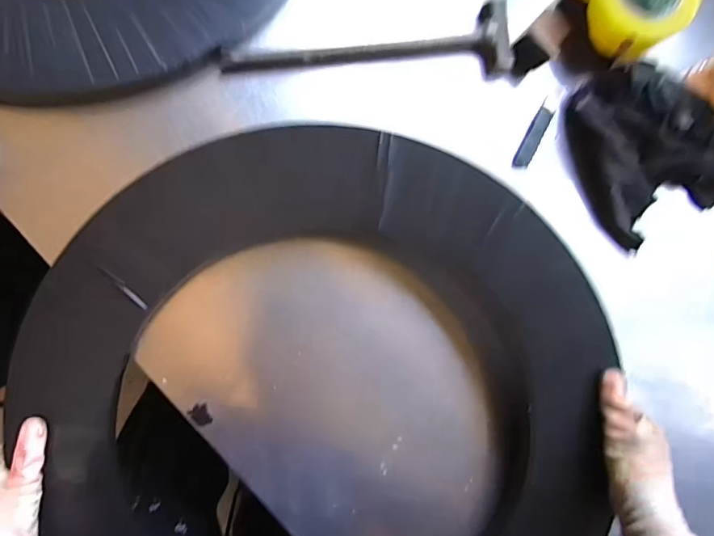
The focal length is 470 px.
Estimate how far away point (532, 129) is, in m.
0.504
